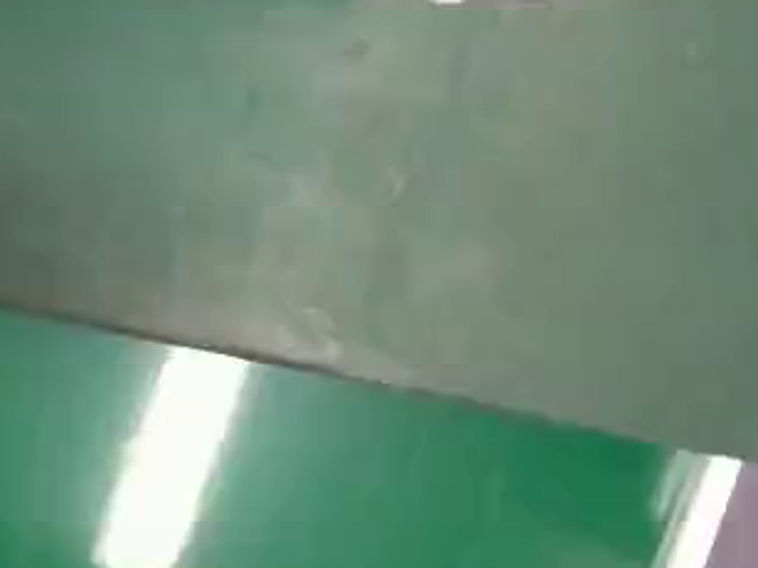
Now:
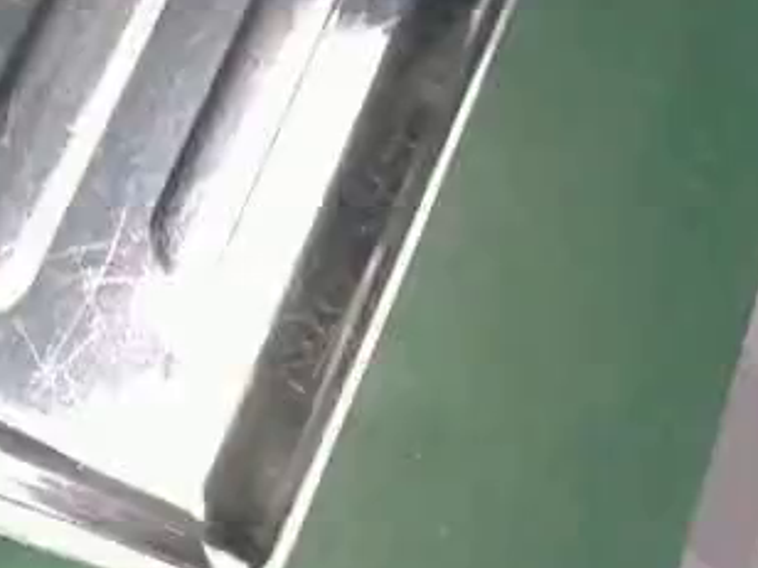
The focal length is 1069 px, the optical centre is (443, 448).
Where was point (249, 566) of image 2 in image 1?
out of view
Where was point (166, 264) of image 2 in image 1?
out of view
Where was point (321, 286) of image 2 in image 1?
out of view
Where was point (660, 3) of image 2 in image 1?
out of view
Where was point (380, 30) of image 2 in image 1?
out of view
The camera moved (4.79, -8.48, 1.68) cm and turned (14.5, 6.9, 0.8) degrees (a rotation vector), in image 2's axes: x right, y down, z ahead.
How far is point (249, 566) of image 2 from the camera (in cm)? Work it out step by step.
Match in image 1: out of view, so can't triangulate
Depth by eye ≈ 26.7 cm
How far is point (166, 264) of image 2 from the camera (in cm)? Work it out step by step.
Match in image 1: out of view, so can't triangulate
Depth by eye ≈ 24.6 cm
